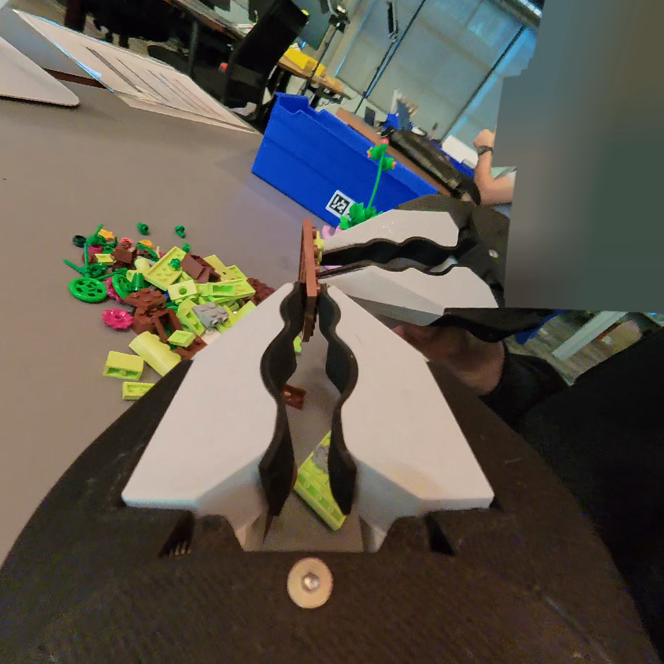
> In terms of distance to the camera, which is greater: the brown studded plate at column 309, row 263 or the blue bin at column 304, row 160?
The blue bin.
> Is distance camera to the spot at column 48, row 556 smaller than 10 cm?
Yes.
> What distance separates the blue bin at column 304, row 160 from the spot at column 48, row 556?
Roughly 50.9 cm.
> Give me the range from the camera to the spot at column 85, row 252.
Roughly 21.6 cm.
